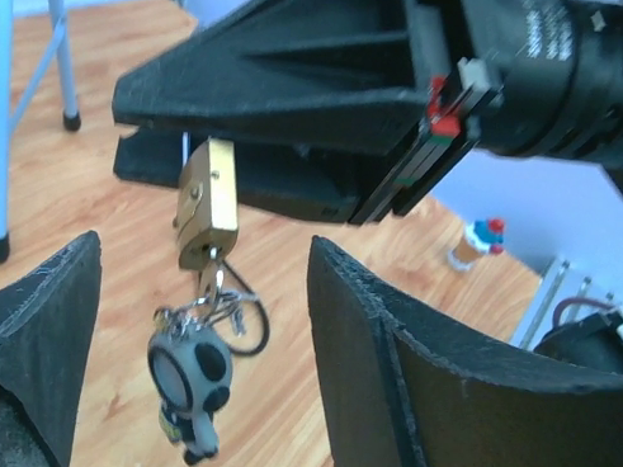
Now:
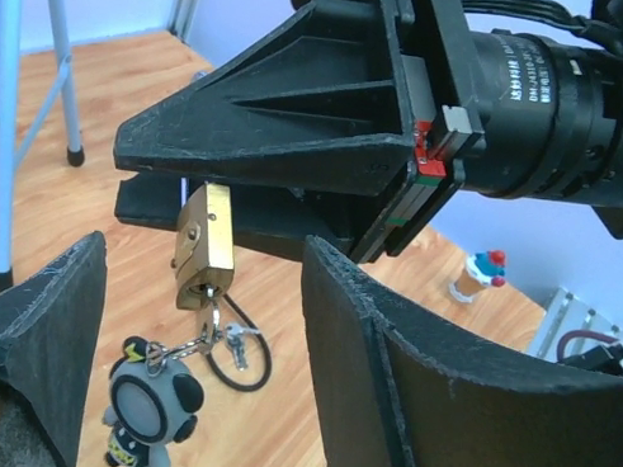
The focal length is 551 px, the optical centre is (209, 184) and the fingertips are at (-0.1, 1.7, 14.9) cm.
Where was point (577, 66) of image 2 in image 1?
[601, 19]
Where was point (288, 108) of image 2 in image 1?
[296, 61]
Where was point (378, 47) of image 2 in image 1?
out of view
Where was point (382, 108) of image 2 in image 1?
[394, 62]
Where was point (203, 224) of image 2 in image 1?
[205, 182]
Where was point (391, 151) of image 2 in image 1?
[403, 108]
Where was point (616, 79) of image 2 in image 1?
out of view
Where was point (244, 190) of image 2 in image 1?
[248, 148]
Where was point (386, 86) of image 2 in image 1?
[399, 39]
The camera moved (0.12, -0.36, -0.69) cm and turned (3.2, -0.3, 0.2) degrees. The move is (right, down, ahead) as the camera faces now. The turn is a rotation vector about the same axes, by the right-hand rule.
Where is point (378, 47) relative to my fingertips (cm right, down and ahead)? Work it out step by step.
In image 1: out of view, so can't triangulate
Depth ≈ 16.8 cm
Right of the camera = (x - centre x) * depth / focal length = (378 - 209) * 16.8 / 551 = 5.2 cm
Down from the camera = (y - centre y) * depth / focal length = (47 - 184) * 16.8 / 551 = -4.2 cm
From the fingertips = (right, down, depth) - fingertips = (5.2, -4.2, 16.8) - (-0.1, 1.7, 14.9) = (5.3, -5.9, 1.9) cm
Between the fingers? no
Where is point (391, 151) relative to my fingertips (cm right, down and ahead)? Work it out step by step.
In image 1: (403, 108)
Lens distortion: small
Corrected for the turn = (403, 108) rotated by (-3.2, 0.3, -0.2) degrees = (405, 138)
Parallax in x = 405 - 391 = 14 px
Pixels from centre = 405 - 209 = 196 px
Depth = (focal length * move right - pixels from centre * move ahead) / parallax = (551 * 0.12 - 196 * (-0.69)) / 14 = (66.12 - (-135.24)) / 14 = 201.36 / 14 = 14.4 cm
Right of the camera = (x - centre x) * depth / focal length = (391 - 209) * 14.4 / 551 = 4.8 cm
Down from the camera = (y - centre y) * depth / focal length = (151 - 184) * 14.4 / 551 = -0.9 cm
From the fingertips = (right, down, depth) - fingertips = (4.8, -0.9, 14.4) - (-0.1, 1.7, 14.9) = (4.9, -2.6, -0.5) cm
Between the fingers? no
